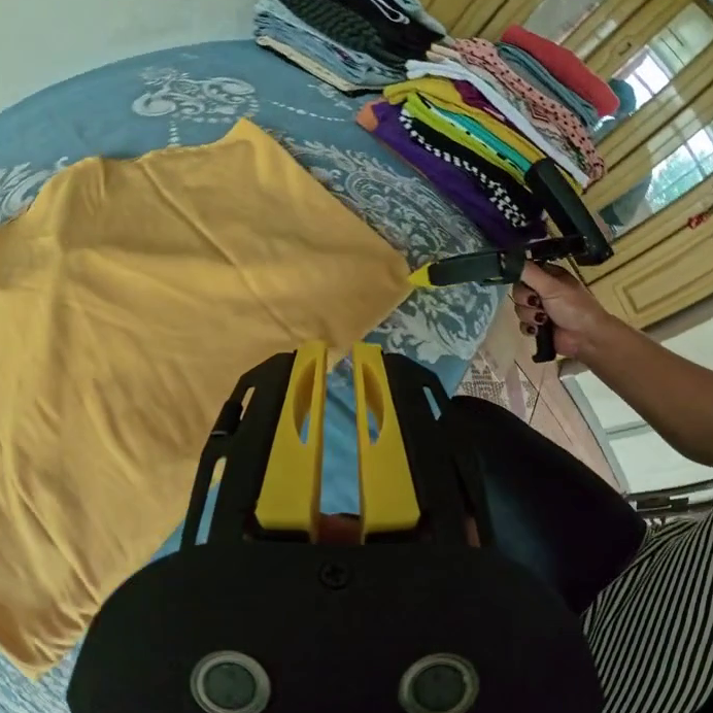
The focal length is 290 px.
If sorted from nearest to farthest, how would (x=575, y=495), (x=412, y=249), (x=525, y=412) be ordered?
(x=575, y=495)
(x=412, y=249)
(x=525, y=412)

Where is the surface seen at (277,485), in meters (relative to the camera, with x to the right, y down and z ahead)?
(-0.020, 0.033, 0.067)

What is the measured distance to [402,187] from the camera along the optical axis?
45.7cm

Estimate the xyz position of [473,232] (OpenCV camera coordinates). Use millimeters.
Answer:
(224, -233, 496)

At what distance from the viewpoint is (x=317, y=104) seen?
0.468 m

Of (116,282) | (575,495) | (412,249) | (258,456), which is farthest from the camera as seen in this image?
(412,249)

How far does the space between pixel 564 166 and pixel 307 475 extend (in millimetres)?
585

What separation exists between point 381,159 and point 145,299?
467 mm

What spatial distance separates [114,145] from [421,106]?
0.518 metres

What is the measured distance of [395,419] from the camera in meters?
0.087

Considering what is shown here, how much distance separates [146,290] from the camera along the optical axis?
231 mm

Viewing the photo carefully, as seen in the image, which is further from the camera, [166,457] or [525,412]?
[525,412]

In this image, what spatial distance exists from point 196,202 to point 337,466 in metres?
0.330

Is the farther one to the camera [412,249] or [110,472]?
[412,249]

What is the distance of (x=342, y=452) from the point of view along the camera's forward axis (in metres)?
0.266

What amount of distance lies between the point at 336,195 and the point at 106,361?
358mm

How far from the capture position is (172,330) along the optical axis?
0.232 m

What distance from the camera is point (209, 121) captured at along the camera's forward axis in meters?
0.339

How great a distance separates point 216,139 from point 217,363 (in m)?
0.356

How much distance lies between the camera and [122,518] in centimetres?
16.5

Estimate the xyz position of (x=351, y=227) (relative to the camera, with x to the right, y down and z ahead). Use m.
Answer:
(-0.005, -0.169, 0.358)

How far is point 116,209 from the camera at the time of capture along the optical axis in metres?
0.233
